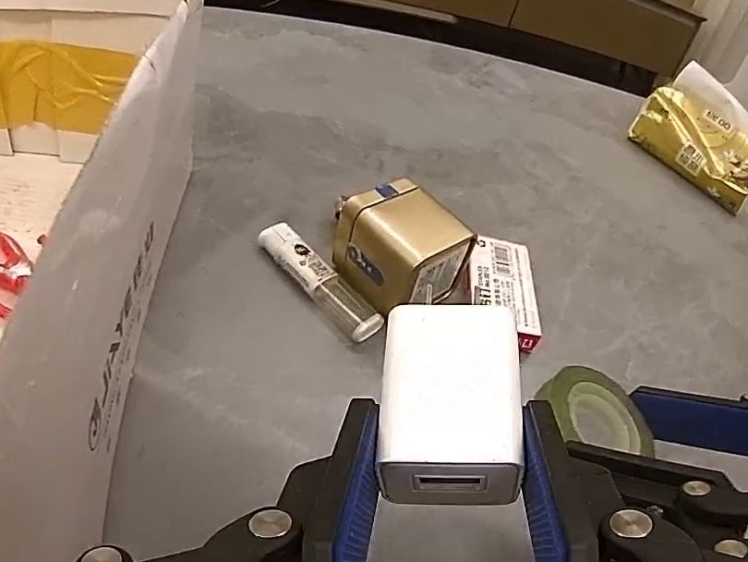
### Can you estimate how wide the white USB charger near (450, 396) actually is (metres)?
approximately 0.030 metres

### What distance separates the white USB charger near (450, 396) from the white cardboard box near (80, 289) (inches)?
approximately 4.2 inches

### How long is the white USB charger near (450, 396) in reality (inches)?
approximately 1.8 inches

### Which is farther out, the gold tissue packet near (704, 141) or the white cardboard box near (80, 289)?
the gold tissue packet

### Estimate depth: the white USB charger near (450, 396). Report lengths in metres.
approximately 0.115 metres

